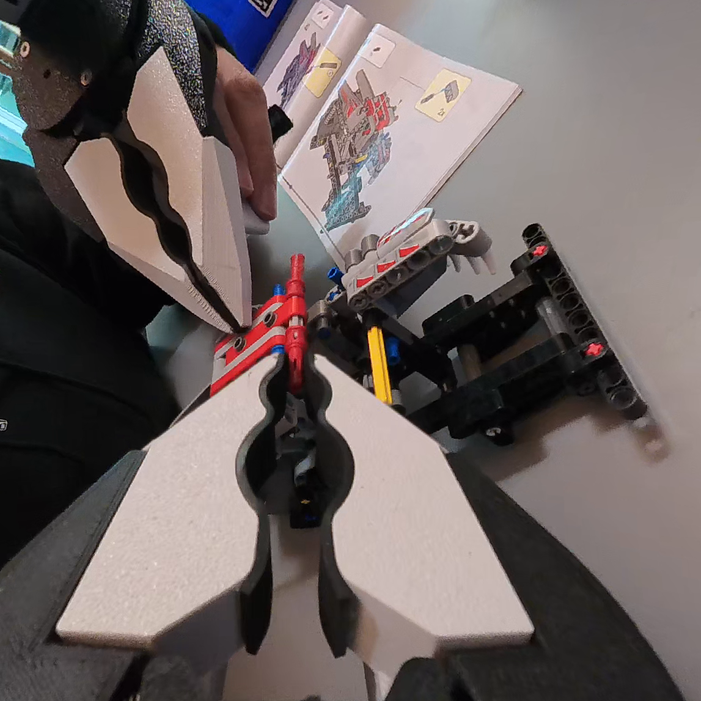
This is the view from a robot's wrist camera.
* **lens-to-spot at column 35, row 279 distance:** 359 millimetres
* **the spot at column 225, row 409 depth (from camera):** 103 millimetres
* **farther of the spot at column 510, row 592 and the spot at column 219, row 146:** the spot at column 219, row 146
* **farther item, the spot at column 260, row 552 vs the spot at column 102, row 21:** the spot at column 102, row 21
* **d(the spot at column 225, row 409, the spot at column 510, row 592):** 64 millimetres
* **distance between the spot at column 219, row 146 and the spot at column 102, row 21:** 70 millimetres
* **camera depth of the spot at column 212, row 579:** 65 millimetres
